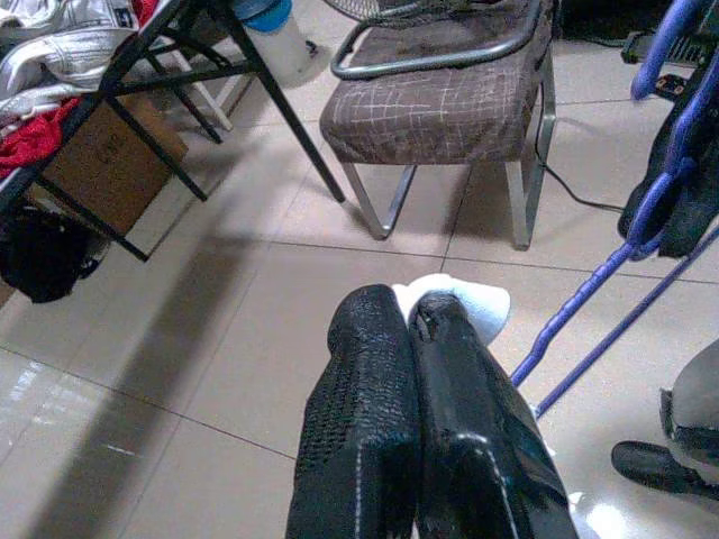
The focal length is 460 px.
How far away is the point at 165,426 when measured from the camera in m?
1.133

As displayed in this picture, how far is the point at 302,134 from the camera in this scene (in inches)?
45.84

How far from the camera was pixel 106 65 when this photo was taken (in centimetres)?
69.0

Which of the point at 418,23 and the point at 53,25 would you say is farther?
the point at 418,23

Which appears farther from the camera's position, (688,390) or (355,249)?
(355,249)

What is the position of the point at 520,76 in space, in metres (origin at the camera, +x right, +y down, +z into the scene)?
(0.275, -0.331, 0.795)

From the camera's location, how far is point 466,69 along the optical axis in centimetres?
85.1

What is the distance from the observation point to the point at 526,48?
2.703 feet

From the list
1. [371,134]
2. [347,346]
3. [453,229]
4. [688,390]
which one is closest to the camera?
[347,346]

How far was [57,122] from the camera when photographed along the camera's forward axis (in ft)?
2.124

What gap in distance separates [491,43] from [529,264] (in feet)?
1.516

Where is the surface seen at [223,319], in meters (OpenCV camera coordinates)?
(-0.378, 0.140, 1.253)

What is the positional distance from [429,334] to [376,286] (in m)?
0.019

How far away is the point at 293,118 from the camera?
3.714 feet

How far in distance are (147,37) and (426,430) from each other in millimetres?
888

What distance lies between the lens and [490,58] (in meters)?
0.837

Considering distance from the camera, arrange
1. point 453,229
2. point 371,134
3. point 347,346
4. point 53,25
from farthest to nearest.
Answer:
point 453,229
point 371,134
point 53,25
point 347,346

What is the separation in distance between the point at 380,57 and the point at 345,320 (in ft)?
3.234

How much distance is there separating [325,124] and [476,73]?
30.6 centimetres

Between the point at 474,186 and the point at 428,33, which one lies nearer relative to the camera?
the point at 428,33

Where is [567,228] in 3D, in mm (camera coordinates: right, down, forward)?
(466, -90, 1041)

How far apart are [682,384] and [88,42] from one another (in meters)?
0.870

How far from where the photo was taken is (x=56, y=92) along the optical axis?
650 mm
